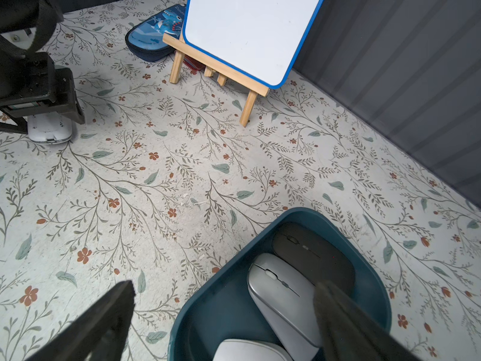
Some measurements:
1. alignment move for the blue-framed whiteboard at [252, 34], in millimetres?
39 millimeters right, 136 millimeters up
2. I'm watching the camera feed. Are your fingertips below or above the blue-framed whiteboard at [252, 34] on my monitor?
below
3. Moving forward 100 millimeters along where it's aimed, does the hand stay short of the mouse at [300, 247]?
yes
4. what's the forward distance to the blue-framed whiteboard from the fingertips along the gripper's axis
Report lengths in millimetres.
333 millimeters
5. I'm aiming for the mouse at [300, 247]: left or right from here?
right
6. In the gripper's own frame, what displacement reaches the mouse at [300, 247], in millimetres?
98 millimeters right, 113 millimeters down, 143 millimeters forward
